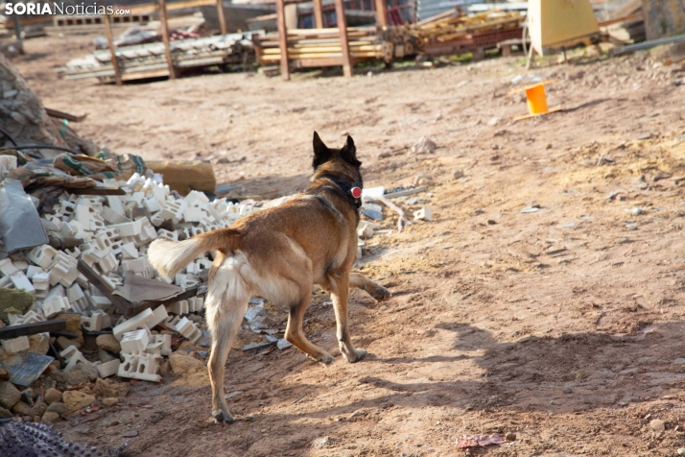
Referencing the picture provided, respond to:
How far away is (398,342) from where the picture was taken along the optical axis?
17.6 ft

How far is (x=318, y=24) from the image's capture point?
19.8 metres

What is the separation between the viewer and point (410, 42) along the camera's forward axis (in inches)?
693

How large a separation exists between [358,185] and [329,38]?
13855mm

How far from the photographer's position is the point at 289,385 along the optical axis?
5.06 metres

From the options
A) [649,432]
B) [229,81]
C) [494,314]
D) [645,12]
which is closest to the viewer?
[649,432]

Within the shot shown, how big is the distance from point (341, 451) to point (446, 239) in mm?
3955

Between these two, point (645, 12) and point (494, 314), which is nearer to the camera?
point (494, 314)

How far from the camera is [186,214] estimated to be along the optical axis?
7492mm

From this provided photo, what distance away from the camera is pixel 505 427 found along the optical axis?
3.71m

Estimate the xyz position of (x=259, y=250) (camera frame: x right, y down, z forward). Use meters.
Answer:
(-0.57, 0.15, 4.50)

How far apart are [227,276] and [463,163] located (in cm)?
655

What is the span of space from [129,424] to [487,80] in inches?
457

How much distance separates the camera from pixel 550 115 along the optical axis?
11422mm

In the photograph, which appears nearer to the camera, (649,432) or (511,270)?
(649,432)

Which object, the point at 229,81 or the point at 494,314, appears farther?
the point at 229,81

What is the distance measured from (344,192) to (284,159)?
7.11 m

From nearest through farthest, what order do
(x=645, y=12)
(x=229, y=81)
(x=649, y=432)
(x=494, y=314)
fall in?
(x=649, y=432), (x=494, y=314), (x=645, y=12), (x=229, y=81)

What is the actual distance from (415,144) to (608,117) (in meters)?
3.17

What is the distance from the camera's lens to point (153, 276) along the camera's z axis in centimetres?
671

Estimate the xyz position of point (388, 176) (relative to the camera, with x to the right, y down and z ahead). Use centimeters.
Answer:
(72, -83, 1040)

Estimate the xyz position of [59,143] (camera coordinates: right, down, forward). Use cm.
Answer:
(-454, -136, 1052)

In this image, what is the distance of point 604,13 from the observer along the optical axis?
15312mm
